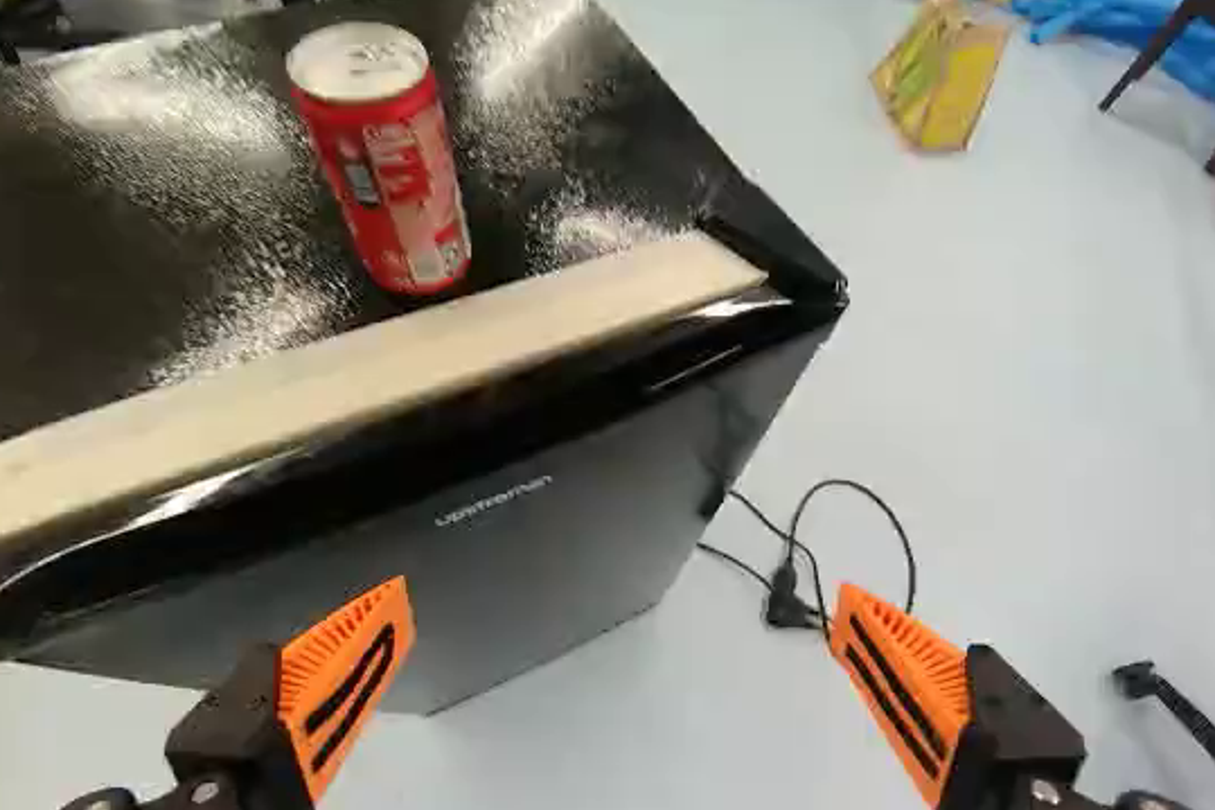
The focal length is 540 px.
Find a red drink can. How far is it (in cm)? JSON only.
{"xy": [397, 174], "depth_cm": 23.3}
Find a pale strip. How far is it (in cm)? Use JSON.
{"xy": [352, 391], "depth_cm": 27.1}
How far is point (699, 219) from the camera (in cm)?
33.4
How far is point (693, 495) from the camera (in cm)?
51.7
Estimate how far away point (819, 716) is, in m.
0.990
